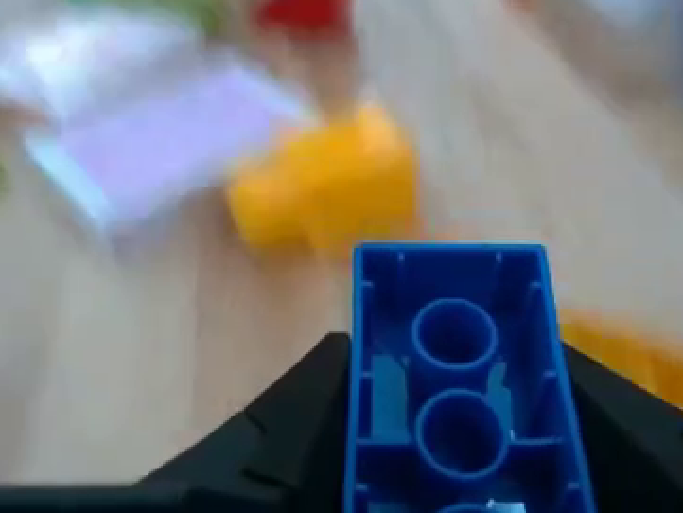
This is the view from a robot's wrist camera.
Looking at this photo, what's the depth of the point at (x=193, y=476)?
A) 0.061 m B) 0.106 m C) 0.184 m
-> A
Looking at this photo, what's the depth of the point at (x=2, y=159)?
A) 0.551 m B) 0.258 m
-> B
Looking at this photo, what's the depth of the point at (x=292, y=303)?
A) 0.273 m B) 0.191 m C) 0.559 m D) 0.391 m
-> B
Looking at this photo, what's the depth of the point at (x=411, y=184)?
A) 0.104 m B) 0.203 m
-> B
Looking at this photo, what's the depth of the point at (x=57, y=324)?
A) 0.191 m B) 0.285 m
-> A
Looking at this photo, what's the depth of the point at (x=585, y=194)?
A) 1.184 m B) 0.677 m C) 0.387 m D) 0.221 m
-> D
